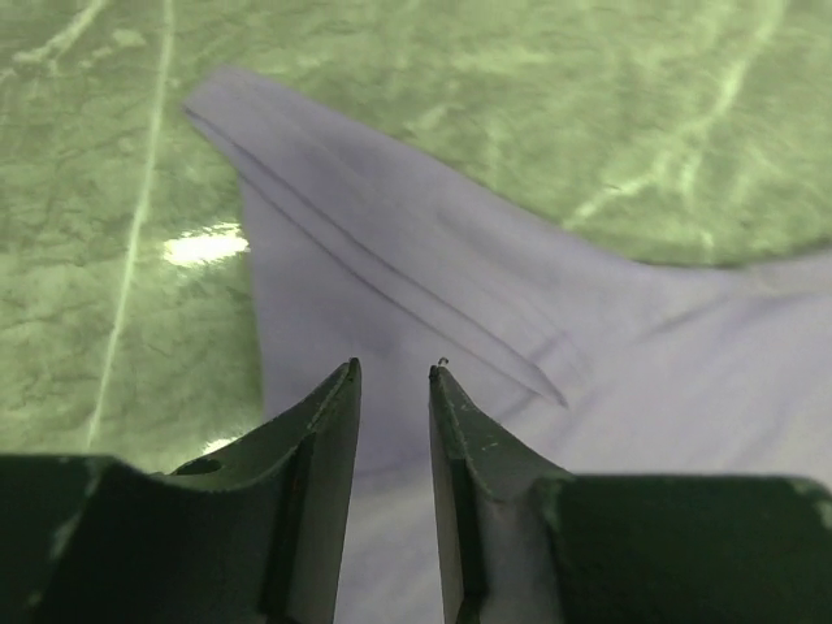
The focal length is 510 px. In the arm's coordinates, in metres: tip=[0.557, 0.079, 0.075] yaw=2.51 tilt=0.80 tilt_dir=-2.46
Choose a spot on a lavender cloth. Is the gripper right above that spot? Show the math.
Lavender cloth: at (619, 364)
Spot straight below the gripper: (365, 344)
Offset right in the picture ≈ 0.119 m
Offset up in the picture ≈ -0.015 m
Picture right, in the arm's axes = (cos(yaw), sin(yaw)) = (cos(2.51), sin(2.51)) = (-0.807, 0.590)
Picture up, in the arm's axes = (-sin(yaw), cos(yaw)) = (-0.590, -0.807)
Move = offset right * picture right + offset up * picture up = 0.119 * (-0.807, 0.590) + (-0.015) * (-0.590, -0.807) = (-0.087, 0.082) m
New position = tip + move = (0.557, 0.079) + (-0.087, 0.082) = (0.470, 0.161) m
Distance to move = sqrt((-0.087)^2 + 0.082^2) = 0.120 m
Lined up (within 0.02 m)? 0.120 >= 0.02, so no
